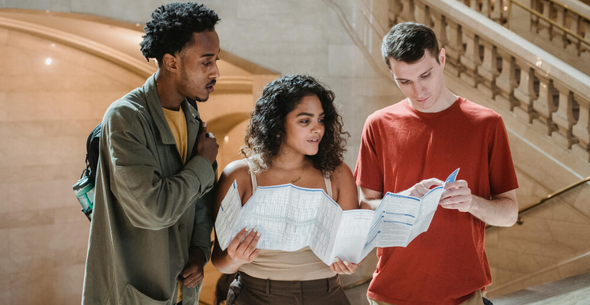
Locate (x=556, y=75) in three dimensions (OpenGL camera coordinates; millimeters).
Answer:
(2468, 726, -4546)

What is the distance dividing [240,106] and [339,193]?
22.4ft

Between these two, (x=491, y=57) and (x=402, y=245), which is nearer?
(x=402, y=245)

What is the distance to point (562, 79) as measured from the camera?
14.9 ft

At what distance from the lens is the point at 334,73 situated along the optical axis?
5046mm

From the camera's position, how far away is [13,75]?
673 cm

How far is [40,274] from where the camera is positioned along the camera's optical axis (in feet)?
22.5

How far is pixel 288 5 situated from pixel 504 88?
233 centimetres

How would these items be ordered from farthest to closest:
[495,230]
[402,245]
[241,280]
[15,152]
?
[15,152] > [495,230] > [241,280] > [402,245]

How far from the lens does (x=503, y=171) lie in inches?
73.1

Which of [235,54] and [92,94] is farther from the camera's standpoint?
[92,94]

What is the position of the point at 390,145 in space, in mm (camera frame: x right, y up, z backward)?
(401, 29, -2018)

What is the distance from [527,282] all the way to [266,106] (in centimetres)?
356

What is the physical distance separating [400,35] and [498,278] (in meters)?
3.57

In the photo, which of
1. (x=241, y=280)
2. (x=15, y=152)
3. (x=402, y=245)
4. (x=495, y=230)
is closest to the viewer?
(x=402, y=245)

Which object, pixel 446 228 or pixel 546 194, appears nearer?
pixel 446 228

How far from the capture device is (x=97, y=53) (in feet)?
23.5

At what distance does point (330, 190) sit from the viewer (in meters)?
2.01

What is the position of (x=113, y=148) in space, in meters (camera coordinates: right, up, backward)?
(-0.58, 0.01, -1.54)

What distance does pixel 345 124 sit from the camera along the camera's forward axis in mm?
5172

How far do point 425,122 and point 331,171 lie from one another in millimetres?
437

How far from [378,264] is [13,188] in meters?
6.35

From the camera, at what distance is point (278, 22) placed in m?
4.85
